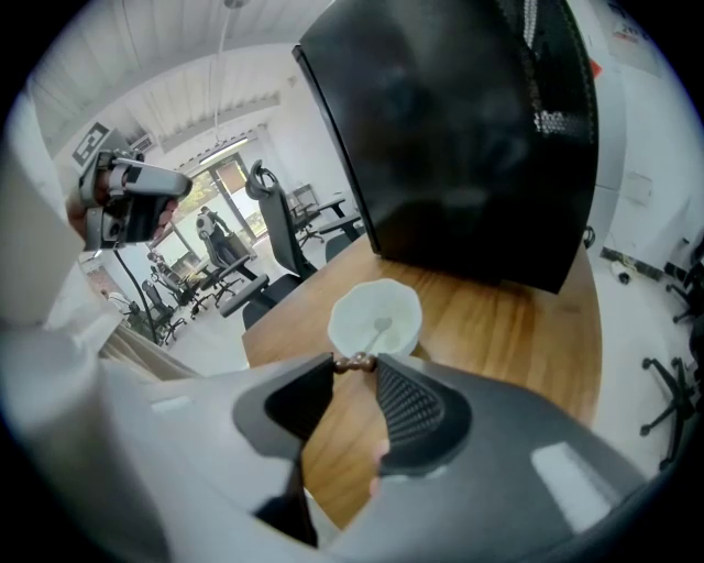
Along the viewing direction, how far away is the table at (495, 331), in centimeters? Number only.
17.6

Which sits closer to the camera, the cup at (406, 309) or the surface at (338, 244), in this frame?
cup at (406, 309)

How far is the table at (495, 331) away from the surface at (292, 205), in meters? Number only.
4.149

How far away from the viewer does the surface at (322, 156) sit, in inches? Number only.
101.6

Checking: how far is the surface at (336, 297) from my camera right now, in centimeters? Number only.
35.2

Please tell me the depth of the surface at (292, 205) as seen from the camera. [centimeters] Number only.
358.2

